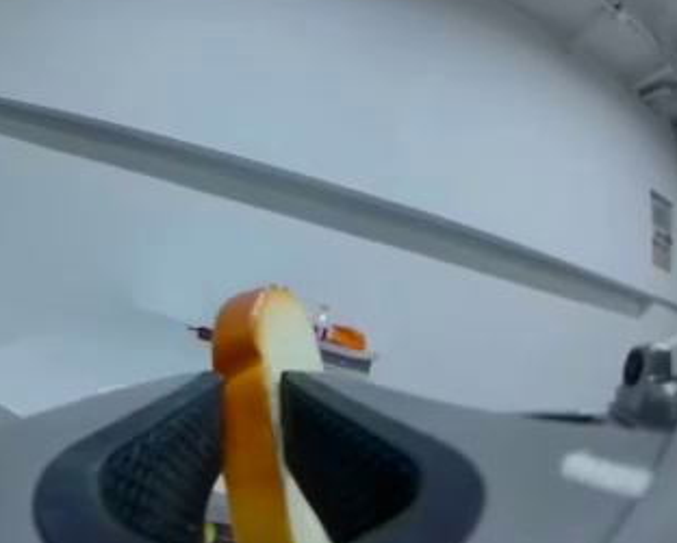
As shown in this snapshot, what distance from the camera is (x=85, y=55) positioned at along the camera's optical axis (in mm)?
927

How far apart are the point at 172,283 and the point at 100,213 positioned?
43.3cm

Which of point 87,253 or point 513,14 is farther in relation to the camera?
point 513,14

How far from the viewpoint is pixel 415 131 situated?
141.1cm

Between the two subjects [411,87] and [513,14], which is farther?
[513,14]

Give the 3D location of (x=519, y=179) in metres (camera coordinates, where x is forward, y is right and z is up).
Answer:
(1.606, 0.930, 0.425)

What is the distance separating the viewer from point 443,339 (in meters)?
1.573

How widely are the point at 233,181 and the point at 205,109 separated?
0.323 metres

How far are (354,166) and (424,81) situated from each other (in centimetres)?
60.0

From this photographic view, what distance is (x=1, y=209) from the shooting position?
93.0cm

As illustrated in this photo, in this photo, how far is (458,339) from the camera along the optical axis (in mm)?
1600

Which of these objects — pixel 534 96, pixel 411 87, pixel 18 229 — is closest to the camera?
pixel 18 229

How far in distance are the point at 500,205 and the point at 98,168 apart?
184.5 centimetres

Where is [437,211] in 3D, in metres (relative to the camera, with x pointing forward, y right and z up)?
(1.438, 0.431, 0.247)

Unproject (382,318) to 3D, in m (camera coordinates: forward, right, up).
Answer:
(1.475, 0.193, -0.201)

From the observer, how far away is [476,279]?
5.346 ft

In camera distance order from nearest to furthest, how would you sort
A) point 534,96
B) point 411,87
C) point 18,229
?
point 18,229, point 411,87, point 534,96

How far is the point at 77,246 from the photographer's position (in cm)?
106.3

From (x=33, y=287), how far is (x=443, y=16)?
8.049 feet

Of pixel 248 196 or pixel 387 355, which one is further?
pixel 387 355

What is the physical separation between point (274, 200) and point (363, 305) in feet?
1.908

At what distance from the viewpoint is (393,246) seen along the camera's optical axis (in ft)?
4.893

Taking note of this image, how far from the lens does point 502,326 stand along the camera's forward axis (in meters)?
1.683
